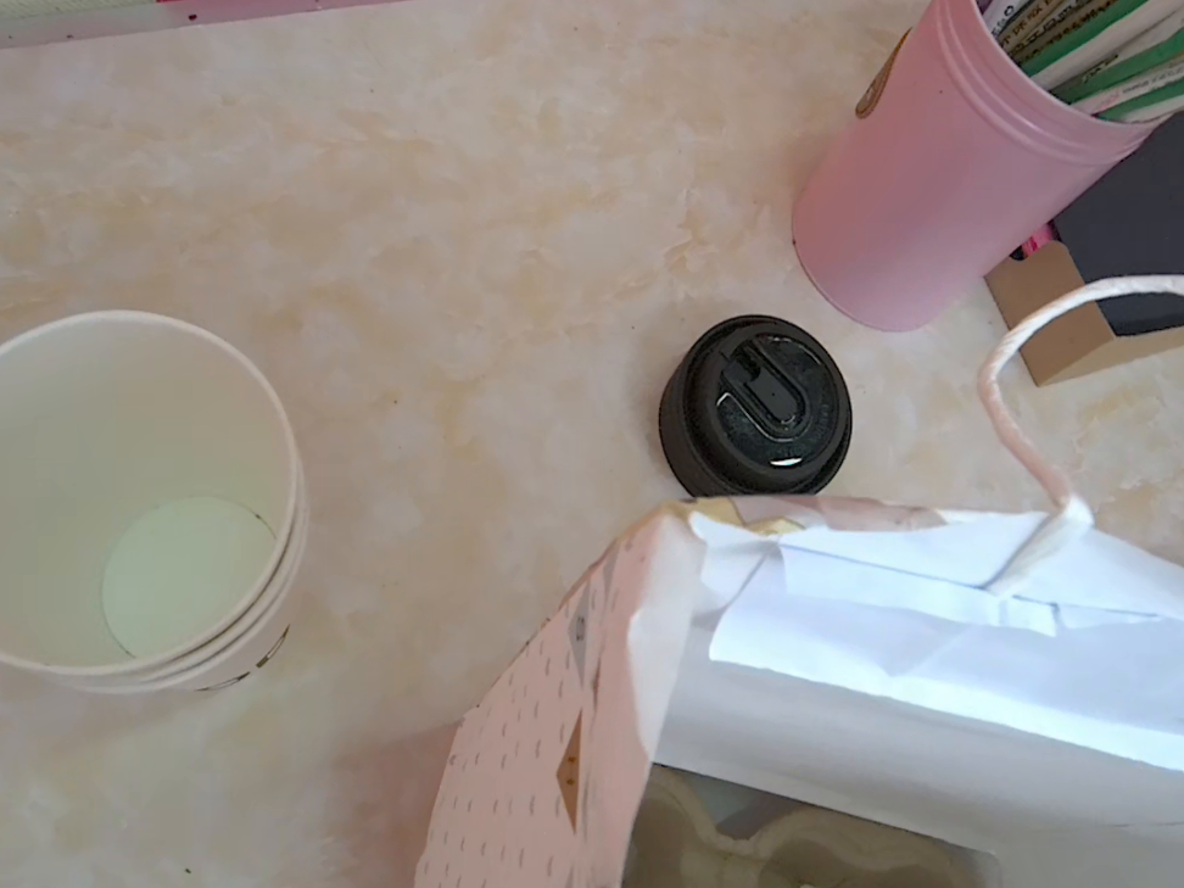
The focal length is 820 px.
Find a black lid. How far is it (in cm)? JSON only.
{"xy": [757, 398], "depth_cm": 37.9}
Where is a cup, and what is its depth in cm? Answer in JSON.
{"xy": [967, 155], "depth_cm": 35.7}
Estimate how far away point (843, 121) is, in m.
0.512
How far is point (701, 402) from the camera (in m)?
0.374
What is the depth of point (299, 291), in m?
0.385
